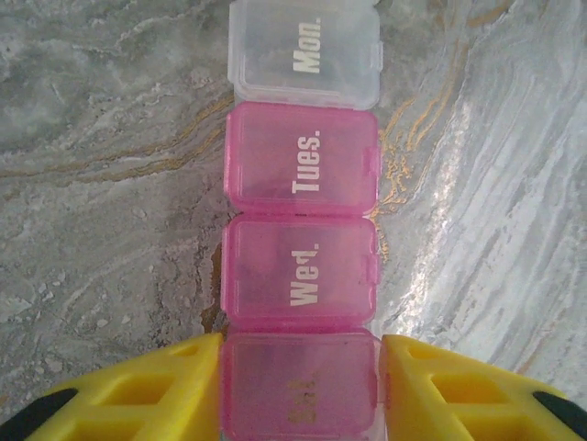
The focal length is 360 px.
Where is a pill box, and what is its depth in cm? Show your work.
Position in the image: (308, 52)
Opposite edges: (229, 54), (382, 54)
Apparent size = 382 - 229 = 153 px
Physical size ≈ 4.1 cm
Depth = focal length · physical size / apparent size = 360 · 4.1 / 153 = 9.6 cm
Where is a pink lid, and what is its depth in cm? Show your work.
Position in the image: (298, 160)
Opposite edges: (226, 156), (380, 162)
Apparent size = √((380 - 226)² + (162 - 156)²) = 154 px
Physical size ≈ 4.1 cm
Depth = focal length · physical size / apparent size = 360 · 4.1 / 154 = 9.6 cm
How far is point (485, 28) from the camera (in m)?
0.128
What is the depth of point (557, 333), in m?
0.139
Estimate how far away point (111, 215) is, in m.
0.109
